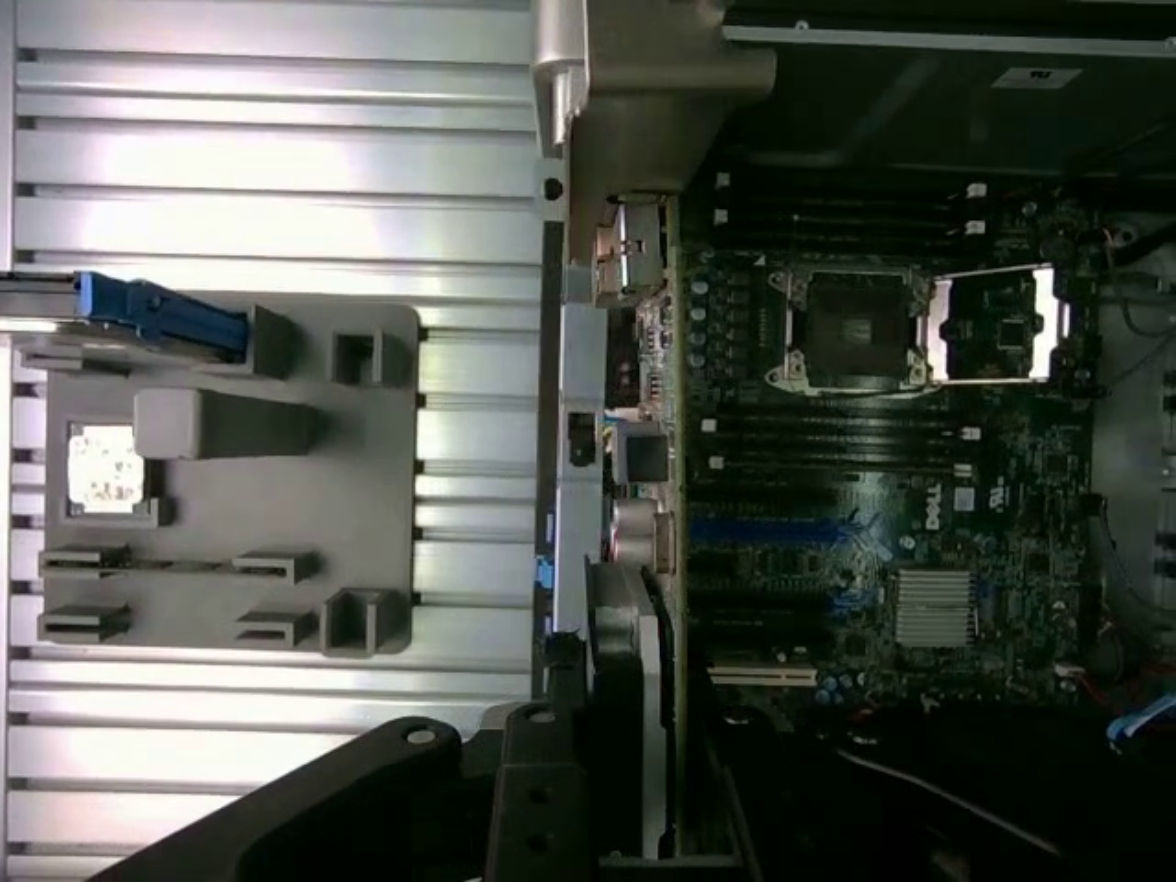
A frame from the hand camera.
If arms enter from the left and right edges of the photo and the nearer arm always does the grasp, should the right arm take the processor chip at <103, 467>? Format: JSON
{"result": "no"}
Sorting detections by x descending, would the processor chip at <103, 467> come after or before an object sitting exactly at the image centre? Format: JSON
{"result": "after"}
